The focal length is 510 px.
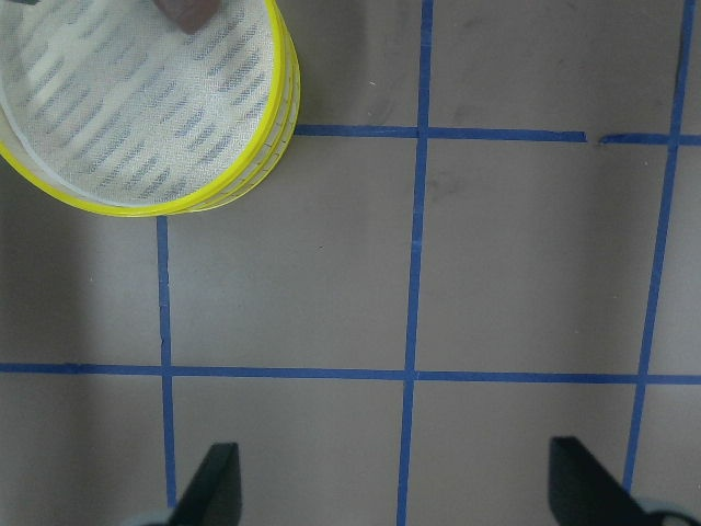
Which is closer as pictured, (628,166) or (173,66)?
(173,66)

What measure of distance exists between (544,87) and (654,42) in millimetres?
106

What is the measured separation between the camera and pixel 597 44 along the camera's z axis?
0.455 meters

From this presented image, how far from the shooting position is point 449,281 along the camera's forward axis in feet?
1.614

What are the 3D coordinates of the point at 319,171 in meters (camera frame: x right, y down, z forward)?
(-0.035, -0.082, 0.472)

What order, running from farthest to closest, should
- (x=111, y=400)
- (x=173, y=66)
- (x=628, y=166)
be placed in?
(x=111, y=400) → (x=628, y=166) → (x=173, y=66)

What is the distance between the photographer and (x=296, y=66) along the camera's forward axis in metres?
0.422

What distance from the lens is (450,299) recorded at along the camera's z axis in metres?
0.496

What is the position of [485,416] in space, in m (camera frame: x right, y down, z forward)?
(0.132, 0.161, 0.518)

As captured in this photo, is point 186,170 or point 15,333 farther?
point 15,333

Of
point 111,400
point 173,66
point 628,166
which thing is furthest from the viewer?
point 111,400

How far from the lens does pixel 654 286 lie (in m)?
0.496

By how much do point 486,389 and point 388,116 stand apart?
0.286 m

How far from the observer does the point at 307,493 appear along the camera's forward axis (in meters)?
0.531

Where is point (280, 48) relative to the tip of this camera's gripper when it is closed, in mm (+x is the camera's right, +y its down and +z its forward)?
(-62, -202, 180)

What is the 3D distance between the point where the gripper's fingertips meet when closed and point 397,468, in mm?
401

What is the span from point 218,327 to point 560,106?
15.15 inches

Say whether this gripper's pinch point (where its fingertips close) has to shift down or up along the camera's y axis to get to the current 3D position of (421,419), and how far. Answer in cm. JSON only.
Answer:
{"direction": "down", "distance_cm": 10.3}

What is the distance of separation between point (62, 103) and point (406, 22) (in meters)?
0.290

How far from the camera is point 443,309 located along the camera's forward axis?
0.497 meters

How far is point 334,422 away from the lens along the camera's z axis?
517mm

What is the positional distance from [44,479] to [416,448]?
39.0 cm

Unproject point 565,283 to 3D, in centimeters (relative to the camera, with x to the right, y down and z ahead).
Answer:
(20.4, 2.3, 49.4)

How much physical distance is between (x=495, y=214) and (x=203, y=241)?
0.280 meters

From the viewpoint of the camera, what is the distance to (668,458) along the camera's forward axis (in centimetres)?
52.9

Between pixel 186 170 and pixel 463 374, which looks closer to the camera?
pixel 186 170

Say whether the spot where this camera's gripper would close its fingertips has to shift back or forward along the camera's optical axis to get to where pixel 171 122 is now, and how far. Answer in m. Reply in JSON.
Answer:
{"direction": "forward", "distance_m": 0.220}
